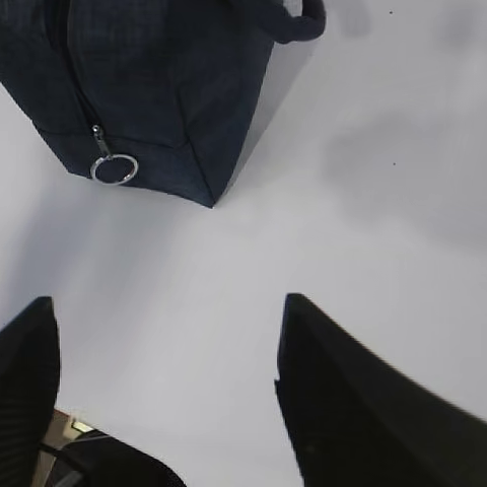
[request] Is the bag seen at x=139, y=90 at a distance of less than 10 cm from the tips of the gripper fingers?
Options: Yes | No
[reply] No
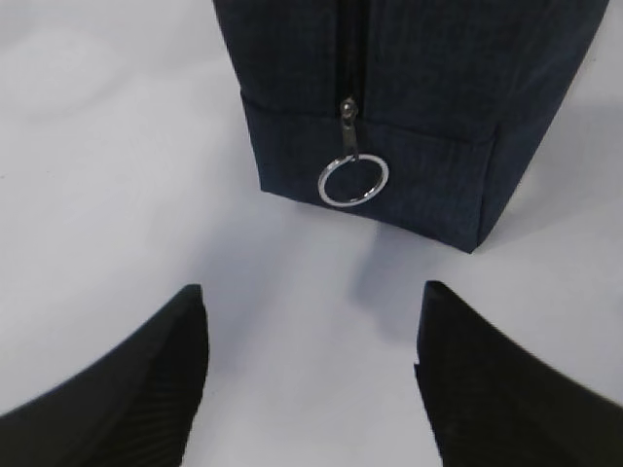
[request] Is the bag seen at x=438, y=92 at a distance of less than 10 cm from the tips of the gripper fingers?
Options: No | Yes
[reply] Yes
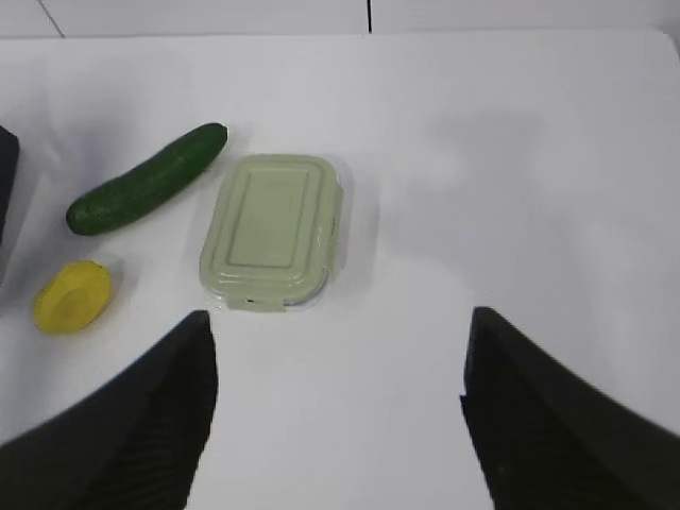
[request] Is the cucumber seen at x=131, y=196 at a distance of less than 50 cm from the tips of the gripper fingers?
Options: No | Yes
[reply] Yes
